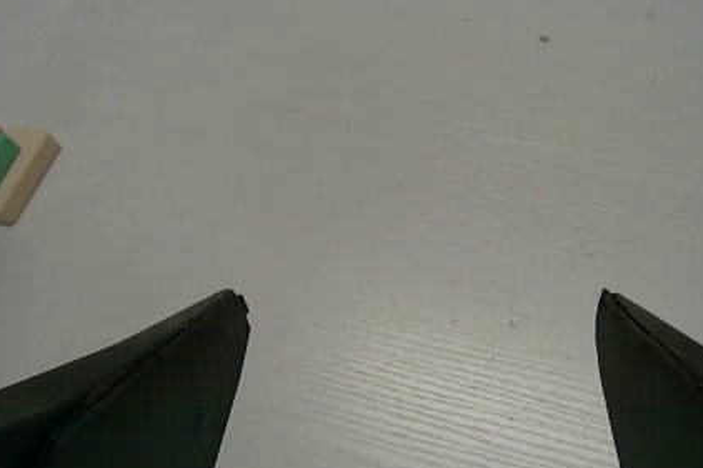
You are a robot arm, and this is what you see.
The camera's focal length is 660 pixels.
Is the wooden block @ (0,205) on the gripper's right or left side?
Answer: left
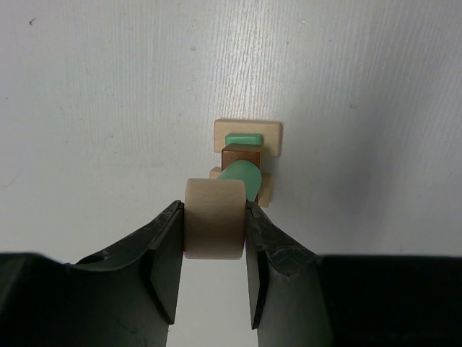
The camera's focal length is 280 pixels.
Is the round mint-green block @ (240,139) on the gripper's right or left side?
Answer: right
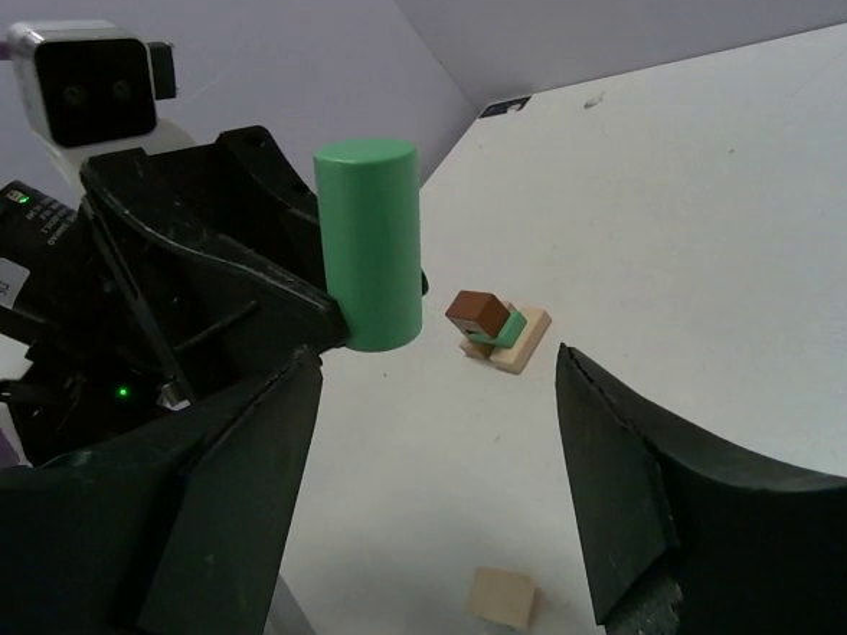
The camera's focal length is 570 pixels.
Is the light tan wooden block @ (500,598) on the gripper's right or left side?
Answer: right
